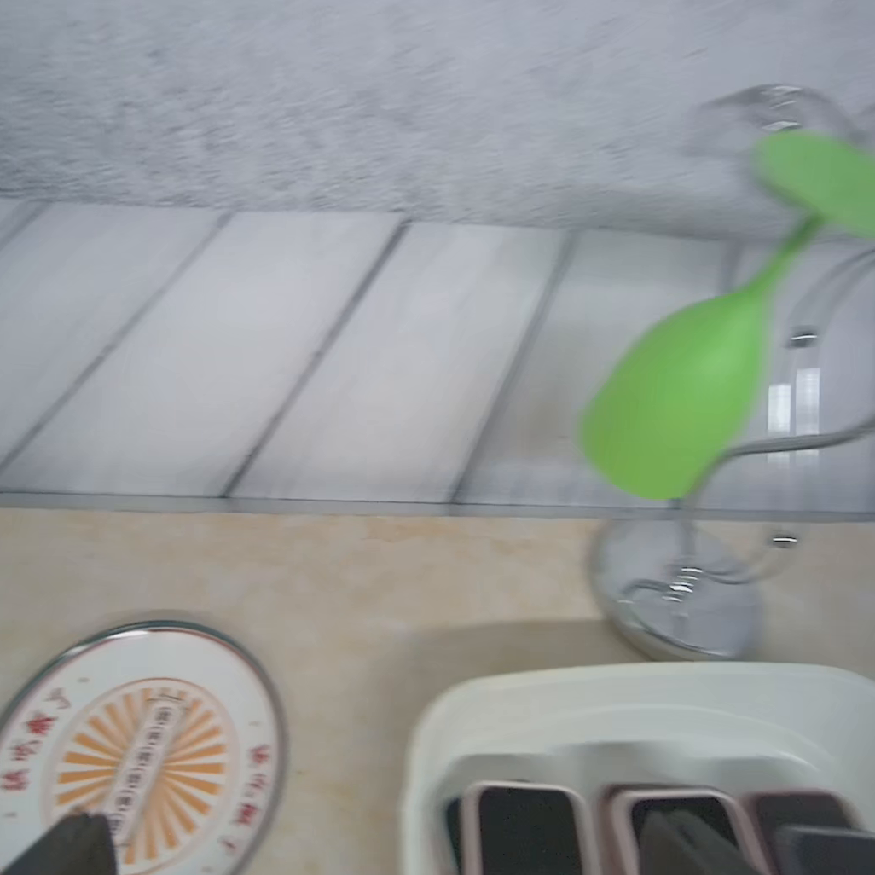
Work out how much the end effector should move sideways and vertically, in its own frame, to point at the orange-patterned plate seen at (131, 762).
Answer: Left 141 millimeters, then down 213 millimeters.
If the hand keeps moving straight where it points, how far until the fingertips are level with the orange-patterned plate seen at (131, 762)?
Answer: About 190 millimeters.
